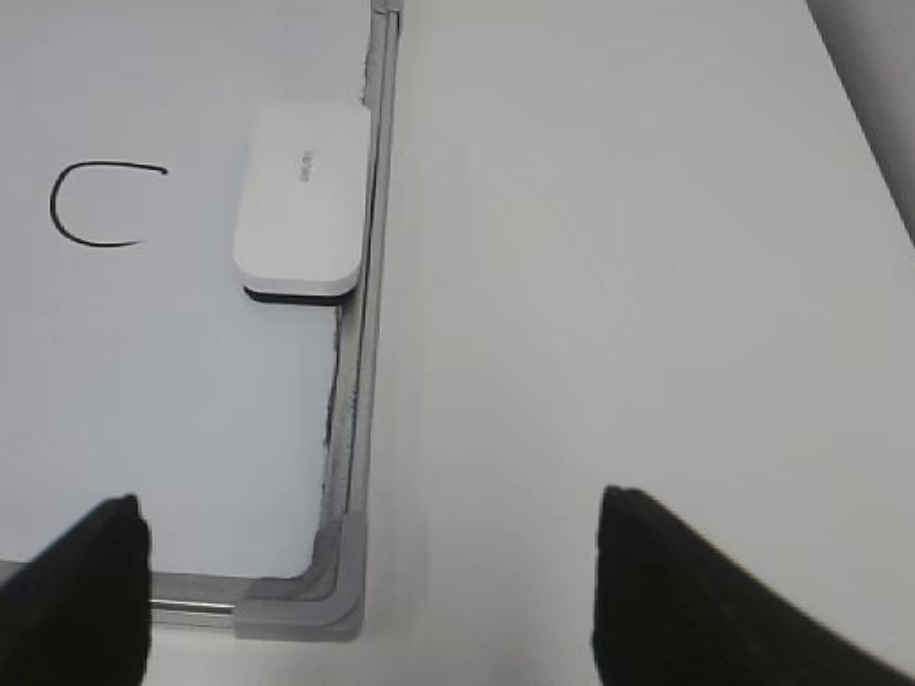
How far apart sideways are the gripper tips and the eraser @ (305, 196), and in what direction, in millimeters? Just about 27 mm left.
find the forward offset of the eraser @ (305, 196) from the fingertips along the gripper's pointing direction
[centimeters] Approx. 33.1 cm.
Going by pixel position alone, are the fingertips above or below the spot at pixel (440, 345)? The fingertips appear below the spot at pixel (440, 345) in the frame.
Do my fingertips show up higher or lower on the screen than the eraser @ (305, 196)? In the photo, the fingertips appear lower than the eraser @ (305, 196).
